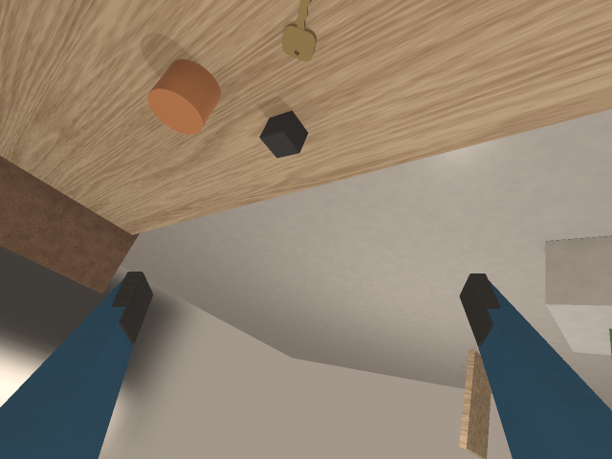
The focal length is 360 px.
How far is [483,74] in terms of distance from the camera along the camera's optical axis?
0.828 feet

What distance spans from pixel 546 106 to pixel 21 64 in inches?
20.38

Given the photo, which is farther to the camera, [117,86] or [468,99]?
[117,86]

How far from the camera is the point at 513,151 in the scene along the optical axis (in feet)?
3.971

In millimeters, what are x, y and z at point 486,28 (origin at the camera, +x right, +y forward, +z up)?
(112, 227, 125)

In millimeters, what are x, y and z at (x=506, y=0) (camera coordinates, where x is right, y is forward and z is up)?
(116, 211, 133)

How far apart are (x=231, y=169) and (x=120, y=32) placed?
0.180m

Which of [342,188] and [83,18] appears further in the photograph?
[342,188]

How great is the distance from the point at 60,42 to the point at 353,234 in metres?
1.740

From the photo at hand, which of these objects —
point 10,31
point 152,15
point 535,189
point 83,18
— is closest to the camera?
point 152,15

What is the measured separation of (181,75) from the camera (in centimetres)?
31.5

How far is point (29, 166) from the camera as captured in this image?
651mm

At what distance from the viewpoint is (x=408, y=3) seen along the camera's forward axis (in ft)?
0.751

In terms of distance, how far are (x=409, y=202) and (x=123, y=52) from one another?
4.653 ft

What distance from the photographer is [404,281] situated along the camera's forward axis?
2.309 m

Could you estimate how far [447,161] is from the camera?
133.8 cm

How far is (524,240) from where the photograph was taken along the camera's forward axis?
158.8 cm

